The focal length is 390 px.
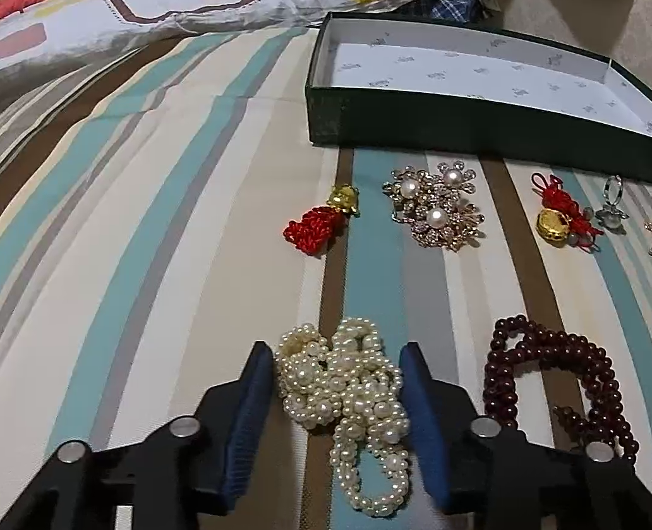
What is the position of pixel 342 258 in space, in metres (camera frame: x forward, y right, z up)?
(0.162, 0.007, 0.003)

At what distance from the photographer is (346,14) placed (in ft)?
1.084

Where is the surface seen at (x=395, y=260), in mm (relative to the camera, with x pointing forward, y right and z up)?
(162, 29, 2)

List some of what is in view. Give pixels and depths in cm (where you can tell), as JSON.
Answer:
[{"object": "pearl necklace", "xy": [344, 393]}, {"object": "striped cover", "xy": [84, 292], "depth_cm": 14.9}, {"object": "dark red bead bracelet", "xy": [546, 355]}, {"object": "green box", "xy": [464, 128], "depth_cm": 20.2}, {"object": "red knot charm", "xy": [314, 228], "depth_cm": 16.4}]

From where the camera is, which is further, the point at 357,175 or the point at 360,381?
the point at 357,175

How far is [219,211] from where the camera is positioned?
18.2cm

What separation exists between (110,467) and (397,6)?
88.2 centimetres

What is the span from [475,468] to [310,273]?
4.10 inches

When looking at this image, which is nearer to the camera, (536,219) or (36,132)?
(536,219)

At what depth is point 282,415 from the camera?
11.8 cm

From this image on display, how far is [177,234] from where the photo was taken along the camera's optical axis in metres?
0.172

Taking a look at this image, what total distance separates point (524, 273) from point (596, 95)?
0.310 metres

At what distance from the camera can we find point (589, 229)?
6.40 inches

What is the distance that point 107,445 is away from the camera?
0.107 metres

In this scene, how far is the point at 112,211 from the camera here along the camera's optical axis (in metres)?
0.183

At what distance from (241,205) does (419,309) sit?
9.8 centimetres

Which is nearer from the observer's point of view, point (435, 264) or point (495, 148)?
point (435, 264)

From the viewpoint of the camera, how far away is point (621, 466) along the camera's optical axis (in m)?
0.055
